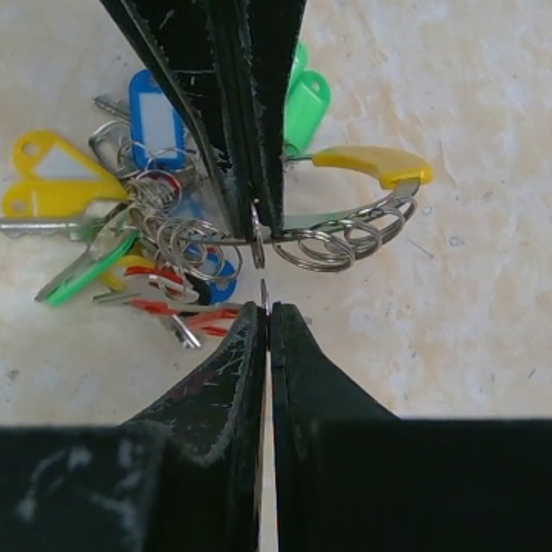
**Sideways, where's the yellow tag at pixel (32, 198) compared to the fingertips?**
Left by 9.8cm.

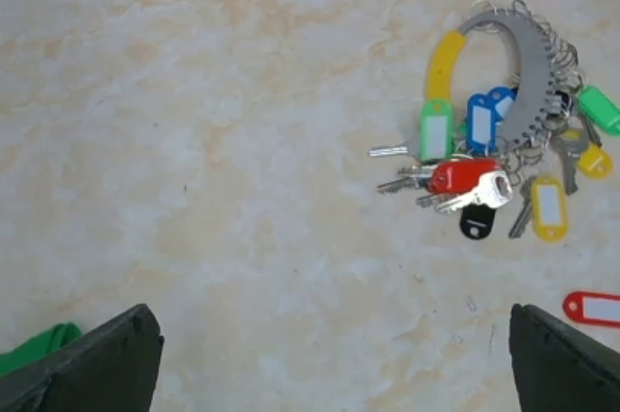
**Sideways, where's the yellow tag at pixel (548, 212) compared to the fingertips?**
Right by 14.8cm.

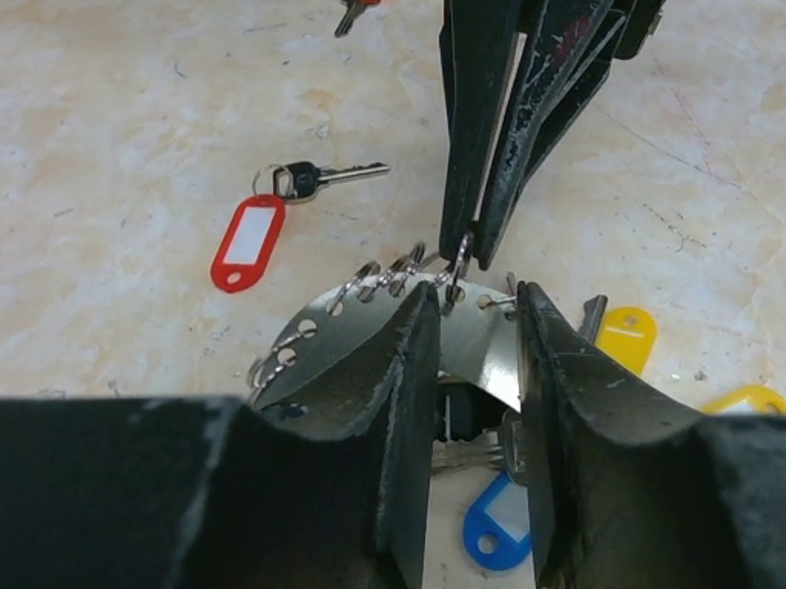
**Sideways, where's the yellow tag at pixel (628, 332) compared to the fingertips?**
Right by 5.6cm.

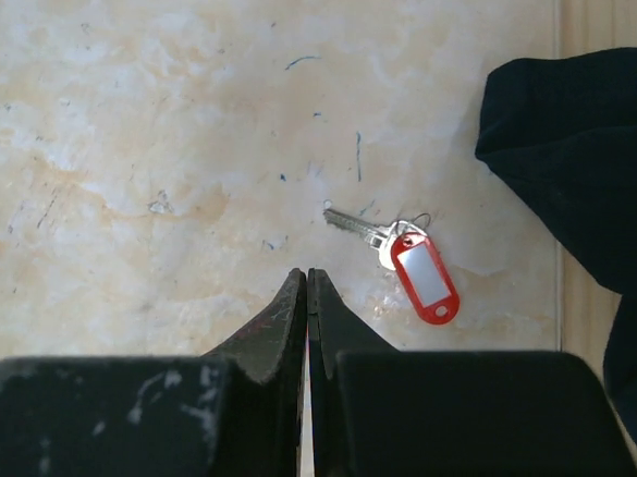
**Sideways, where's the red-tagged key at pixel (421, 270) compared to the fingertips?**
Right by 5.4cm.

